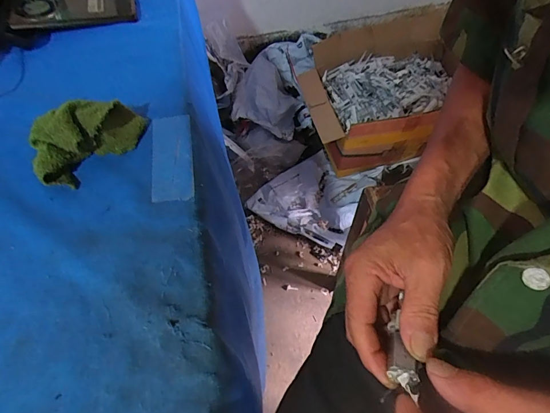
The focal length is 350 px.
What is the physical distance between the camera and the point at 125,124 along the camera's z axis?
368 mm

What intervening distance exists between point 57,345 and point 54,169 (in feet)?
0.54

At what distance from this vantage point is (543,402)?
0.613 feet

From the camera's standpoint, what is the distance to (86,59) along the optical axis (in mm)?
470

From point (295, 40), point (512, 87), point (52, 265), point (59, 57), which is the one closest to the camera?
point (512, 87)

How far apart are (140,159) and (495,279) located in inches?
12.96

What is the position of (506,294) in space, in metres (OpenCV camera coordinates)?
(0.154, 0.059, 0.231)

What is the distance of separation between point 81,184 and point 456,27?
1.296 feet

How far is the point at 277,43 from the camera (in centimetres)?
101.2

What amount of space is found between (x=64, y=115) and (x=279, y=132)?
773 millimetres

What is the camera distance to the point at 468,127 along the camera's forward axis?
1.017 feet

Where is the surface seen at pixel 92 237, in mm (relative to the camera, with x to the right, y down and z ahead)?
(-166, 28, 317)

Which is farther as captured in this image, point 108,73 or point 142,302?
point 108,73

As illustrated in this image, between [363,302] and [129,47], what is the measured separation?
1.473 feet

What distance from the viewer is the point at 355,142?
2.979 ft

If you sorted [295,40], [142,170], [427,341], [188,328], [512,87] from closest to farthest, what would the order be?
[512,87]
[427,341]
[188,328]
[142,170]
[295,40]

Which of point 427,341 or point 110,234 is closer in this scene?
point 427,341

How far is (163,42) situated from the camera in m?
0.46

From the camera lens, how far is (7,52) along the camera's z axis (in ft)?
1.50

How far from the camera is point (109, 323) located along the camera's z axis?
0.28 m

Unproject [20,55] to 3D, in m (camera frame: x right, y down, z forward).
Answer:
(-0.338, -0.201, 0.463)

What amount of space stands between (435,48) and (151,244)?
1.09 m
